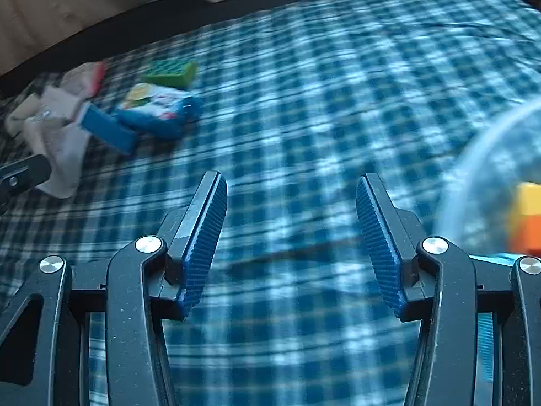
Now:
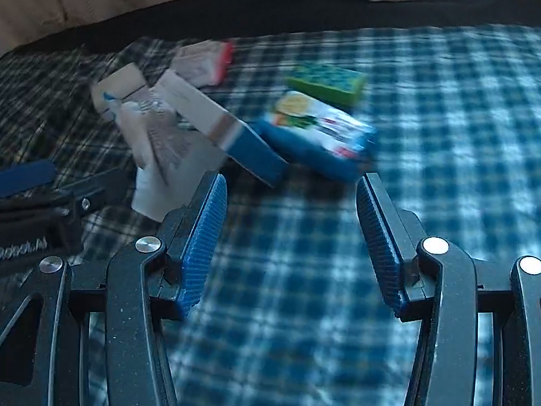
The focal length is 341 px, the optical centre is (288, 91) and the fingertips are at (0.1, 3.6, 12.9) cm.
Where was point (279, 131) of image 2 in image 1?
[129, 113]
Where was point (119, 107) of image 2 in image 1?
[22, 124]
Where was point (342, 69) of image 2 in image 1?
[182, 60]
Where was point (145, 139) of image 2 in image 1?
[41, 141]
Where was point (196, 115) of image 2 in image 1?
[74, 116]
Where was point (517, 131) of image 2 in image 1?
[319, 72]
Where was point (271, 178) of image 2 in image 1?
[127, 149]
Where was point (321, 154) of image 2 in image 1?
[155, 121]
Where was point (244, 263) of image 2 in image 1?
[110, 211]
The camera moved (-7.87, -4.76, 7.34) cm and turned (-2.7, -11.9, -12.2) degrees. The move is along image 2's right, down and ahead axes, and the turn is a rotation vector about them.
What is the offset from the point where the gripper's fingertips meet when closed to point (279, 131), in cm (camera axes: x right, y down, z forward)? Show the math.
In image 1: (129, 113)
Lens distortion: too large to triangulate
Estimated depth: about 24.0 cm
Right of the camera = (x - centre x) * depth / focal length = (279 - 288) * 24.0 / 341 = -0.6 cm
Down from the camera = (y - centre y) * depth / focal length = (131 - 91) * 24.0 / 341 = 2.8 cm
Offset = (right, down, depth) - fingertips = (-0.6, 2.8, 24.0) - (0.1, 3.6, 12.9) = (-0.7, -0.8, 11.1) cm
If I closed now, would that point be between the fingertips? no
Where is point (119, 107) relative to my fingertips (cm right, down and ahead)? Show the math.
In image 1: (22, 124)
Lens distortion: too large to triangulate
Estimated depth: about 26.5 cm
Right of the camera: about -14.5 cm
Down from the camera: about 1.4 cm
Offset = (right, down, depth) - fingertips = (-14.5, 1.4, 26.5) - (0.1, 3.6, 12.9) = (-14.6, -2.2, 13.6) cm
If I closed now, would that point be between the fingertips? no
